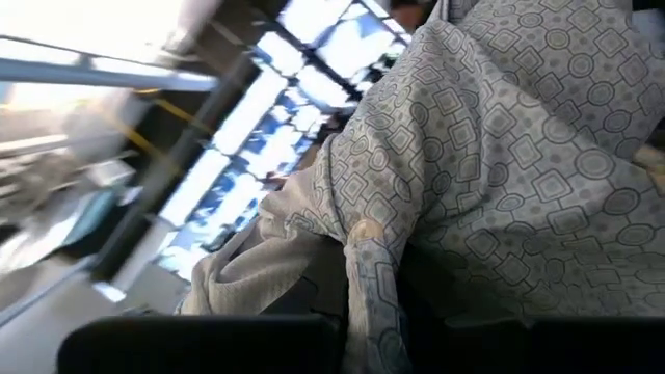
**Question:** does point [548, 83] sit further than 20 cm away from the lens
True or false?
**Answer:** False

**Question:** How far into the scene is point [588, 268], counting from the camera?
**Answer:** 10.1 cm

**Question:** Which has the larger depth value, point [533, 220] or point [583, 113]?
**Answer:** Point [583, 113]

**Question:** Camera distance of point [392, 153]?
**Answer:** 10.0 cm

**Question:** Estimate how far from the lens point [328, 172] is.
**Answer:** 10.5 cm

